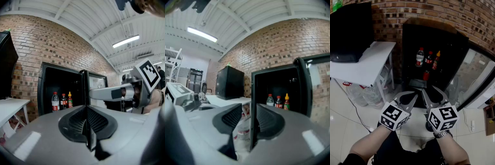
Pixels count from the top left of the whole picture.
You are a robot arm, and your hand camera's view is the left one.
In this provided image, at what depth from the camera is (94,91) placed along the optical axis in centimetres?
10.6

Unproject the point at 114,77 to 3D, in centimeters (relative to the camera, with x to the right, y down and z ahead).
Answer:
(209.9, -30.9, 285.8)

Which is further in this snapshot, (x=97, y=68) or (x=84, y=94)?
(x=97, y=68)

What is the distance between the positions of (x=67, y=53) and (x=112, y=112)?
1.012 meters

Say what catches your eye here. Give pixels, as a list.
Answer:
- water bottle (54,102)

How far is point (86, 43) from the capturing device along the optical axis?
1290 mm

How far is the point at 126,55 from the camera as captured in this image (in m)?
2.179

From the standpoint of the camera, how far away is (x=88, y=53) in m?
1.283

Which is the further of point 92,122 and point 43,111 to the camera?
point 43,111

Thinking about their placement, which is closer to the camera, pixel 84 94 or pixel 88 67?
pixel 84 94

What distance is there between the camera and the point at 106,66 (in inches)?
84.18

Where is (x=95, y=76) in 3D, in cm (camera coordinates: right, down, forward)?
(14.3, -7.3, 51.7)

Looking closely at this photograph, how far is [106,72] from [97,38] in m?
1.416

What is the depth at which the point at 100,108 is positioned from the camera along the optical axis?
8.2cm

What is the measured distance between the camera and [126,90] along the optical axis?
8.0cm

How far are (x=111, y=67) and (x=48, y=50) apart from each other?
3272mm

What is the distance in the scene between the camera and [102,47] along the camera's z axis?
6.477ft

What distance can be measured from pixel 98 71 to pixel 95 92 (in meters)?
1.482
